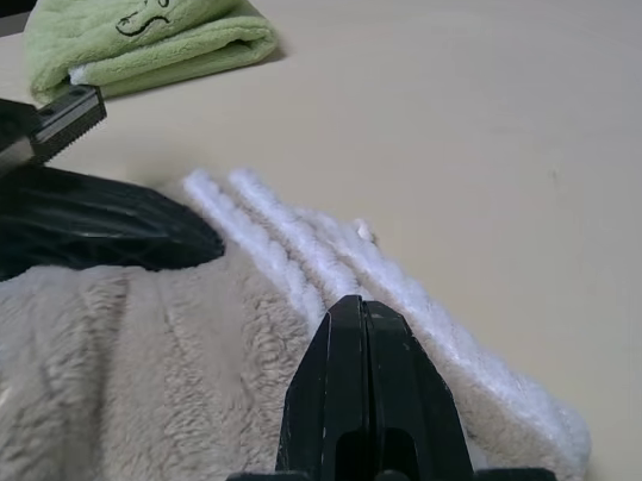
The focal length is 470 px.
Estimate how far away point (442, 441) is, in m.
0.076
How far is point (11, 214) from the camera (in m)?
0.157
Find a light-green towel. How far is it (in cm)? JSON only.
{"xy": [124, 42], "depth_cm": 32.5}
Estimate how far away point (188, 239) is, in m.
0.156
